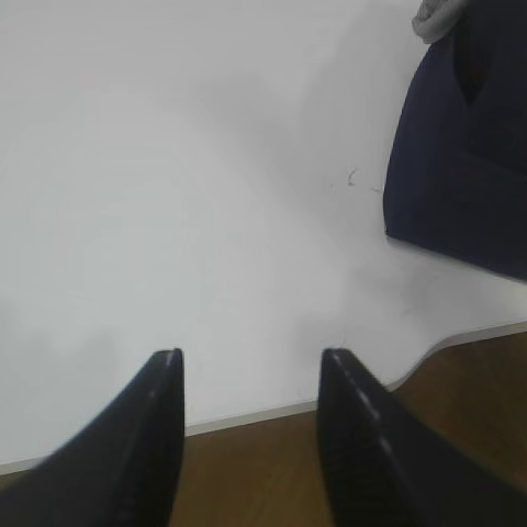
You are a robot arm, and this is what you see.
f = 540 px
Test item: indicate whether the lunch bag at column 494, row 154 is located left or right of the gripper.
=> Right.
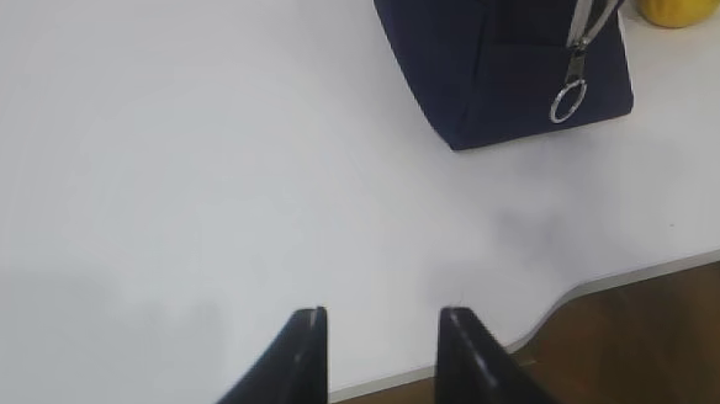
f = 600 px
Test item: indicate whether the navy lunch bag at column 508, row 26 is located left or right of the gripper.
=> Right.
